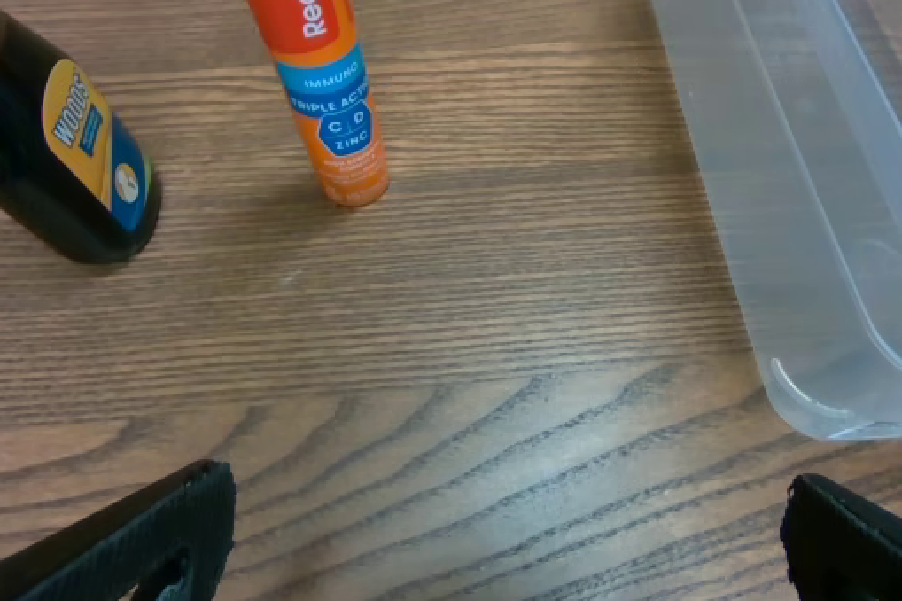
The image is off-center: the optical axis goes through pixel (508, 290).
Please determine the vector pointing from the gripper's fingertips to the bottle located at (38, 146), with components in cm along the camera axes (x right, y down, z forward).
-13.4, -7.5, 6.9

